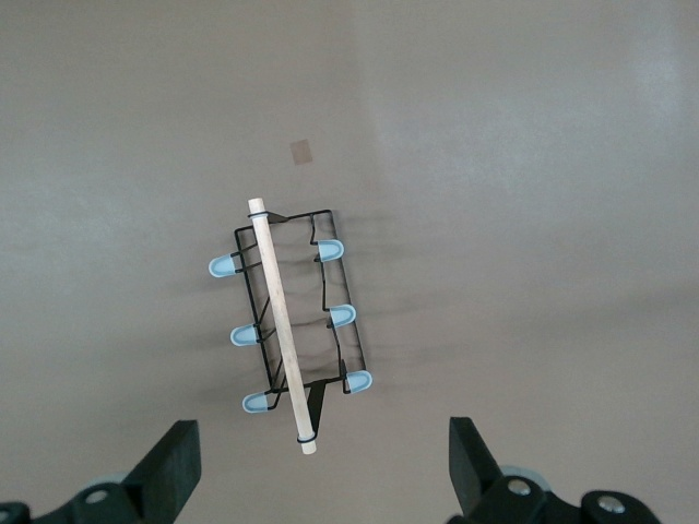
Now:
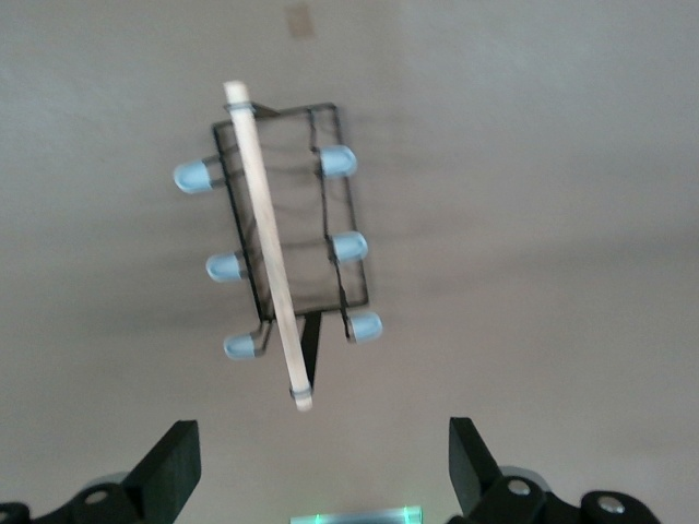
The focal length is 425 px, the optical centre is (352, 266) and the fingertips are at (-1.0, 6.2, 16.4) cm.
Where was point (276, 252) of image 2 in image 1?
[285, 321]
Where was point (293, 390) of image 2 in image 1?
[299, 438]
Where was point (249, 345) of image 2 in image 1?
[263, 400]
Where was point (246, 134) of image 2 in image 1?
[263, 234]
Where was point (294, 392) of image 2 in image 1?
[300, 440]
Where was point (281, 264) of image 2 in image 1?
[289, 330]
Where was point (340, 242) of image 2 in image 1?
[335, 313]
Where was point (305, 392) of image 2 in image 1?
[310, 440]
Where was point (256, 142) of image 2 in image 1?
[270, 240]
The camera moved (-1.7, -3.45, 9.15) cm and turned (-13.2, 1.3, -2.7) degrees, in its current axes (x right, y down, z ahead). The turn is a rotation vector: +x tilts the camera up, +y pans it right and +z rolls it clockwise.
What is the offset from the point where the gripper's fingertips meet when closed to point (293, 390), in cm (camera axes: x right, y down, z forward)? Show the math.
In image 1: (299, 438)
Lens distortion: small
Without the rotation = (299, 438) rotated by (13.2, -1.3, 2.7) degrees = (287, 330)
Parallax in y = 330 − 390 = -60 px
Pixels from centre = 330 − 266 = 64 px
Depth = (focal length × move down − pixels from centre × move ahead) ÷ parallax = (425 × (-3.45) − 64 × 9.15) ÷ (-60) = (-1466.25 − 585.6) ÷ (-60) = -2051.85 ÷ (-60) = 34.2 cm
Right of the camera = (x − centre x) × depth ÷ focal length = (293 − 352) × 34.2 ÷ 425 = -4.7 cm
Down from the camera = (y − centre y) × depth ÷ focal length = (390 − 266) × 34.2 ÷ 425 = 10.0 cm
Offset = (right, down, depth) − fingertips = (-4.7, 10.0, 34.2) − (-1.0, 6.2, 16.4) = (-3.7, 3.8, 17.8) cm
Would closing now pinch that exact spot? no
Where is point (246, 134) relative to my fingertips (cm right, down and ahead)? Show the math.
In image 1: (263, 234)
Lens distortion: small
Without the rotation = (263, 234) rotated by (13.2, -1.3, 2.7) degrees = (253, 127)
Parallax in x = 253 − 246 = 7 px, too small to triangulate
Estimated depth ≈ 27.6 cm
Right of the camera = (x − centre x) × depth ÷ focal length = (246 − 352) × 27.6 ÷ 425 = -6.9 cm
Down from the camera = (y − centre y) × depth ÷ focal length = (134 − 266) × 27.6 ÷ 425 = -8.6 cm
Offset = (right, down, depth) − fingertips = (-6.9, -8.6, 27.6) − (-1.0, 6.2, 16.4) = (-5.9, -14.8, 11.2) cm
Would closing now pinch that exact spot? no
